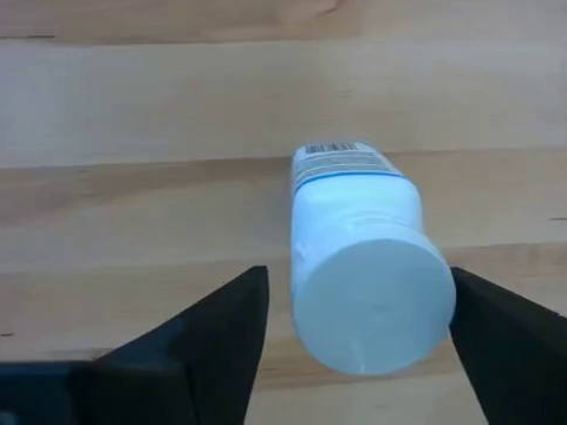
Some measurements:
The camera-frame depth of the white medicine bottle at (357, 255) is 81 mm.
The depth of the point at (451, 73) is 146 mm.
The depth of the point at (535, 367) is 62 mm.
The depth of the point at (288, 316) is 188 mm.
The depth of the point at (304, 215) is 100 mm.
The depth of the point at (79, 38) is 144 mm.
